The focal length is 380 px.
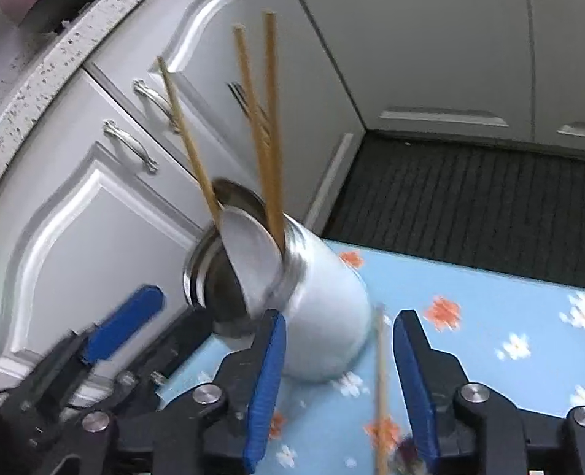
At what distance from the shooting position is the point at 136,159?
1.603 feet

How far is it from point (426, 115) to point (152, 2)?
2.245ft

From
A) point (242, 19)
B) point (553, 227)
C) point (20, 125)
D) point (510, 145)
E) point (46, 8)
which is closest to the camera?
point (20, 125)

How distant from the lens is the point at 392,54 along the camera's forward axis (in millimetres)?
734

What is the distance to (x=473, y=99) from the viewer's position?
2.428 feet

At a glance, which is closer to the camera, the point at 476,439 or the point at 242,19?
the point at 476,439

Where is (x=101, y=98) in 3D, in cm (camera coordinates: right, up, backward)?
(-25.3, 17.6, -42.5)

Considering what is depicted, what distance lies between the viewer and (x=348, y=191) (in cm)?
100.4

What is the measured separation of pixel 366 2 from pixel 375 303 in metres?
0.61

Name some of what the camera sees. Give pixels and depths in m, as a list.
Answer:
- loose chopstick [380, 404]: 0.264 m

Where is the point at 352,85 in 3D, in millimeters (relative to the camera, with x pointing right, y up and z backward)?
(145, 380, -885)

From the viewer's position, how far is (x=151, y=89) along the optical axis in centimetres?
47.3

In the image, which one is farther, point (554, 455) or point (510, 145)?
point (510, 145)

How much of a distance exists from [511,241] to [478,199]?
141 mm

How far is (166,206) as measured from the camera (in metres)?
0.55

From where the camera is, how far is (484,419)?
0.07m

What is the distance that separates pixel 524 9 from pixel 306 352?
653mm

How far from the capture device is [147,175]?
511mm
